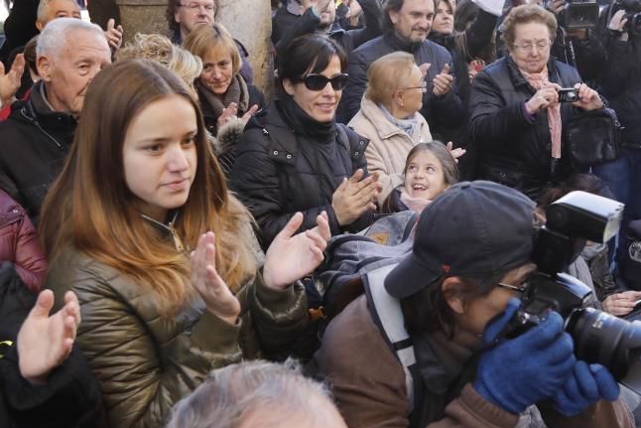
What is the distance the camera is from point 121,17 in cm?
444

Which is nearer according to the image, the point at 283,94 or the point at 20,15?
the point at 283,94

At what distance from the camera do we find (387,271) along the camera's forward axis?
1.76 meters

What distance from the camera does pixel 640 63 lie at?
457 centimetres

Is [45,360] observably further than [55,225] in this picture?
No

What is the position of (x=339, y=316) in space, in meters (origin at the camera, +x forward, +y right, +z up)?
(1.77, 0.05, -0.27)

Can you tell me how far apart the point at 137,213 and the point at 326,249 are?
743mm

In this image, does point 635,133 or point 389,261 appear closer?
point 389,261

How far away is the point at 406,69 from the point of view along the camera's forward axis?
340cm

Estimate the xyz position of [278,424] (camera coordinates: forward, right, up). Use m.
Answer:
(1.13, -0.07, -0.36)

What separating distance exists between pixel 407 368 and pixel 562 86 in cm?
279

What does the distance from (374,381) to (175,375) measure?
1.62 ft

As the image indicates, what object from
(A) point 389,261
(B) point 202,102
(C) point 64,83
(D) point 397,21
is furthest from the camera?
(D) point 397,21

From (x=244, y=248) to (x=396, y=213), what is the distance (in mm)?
1031

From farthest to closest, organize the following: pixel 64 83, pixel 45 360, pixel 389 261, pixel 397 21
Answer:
pixel 397 21, pixel 64 83, pixel 389 261, pixel 45 360

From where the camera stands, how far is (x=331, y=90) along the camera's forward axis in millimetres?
2790

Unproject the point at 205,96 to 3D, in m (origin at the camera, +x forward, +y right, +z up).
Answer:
(3.48, -0.60, 0.61)

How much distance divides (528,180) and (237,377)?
2.95m

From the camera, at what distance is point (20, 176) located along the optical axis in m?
2.45

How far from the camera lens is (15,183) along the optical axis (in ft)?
8.05

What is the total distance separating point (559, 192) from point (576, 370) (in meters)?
2.07

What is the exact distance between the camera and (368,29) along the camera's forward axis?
5532 millimetres

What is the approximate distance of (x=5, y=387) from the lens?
1477 mm
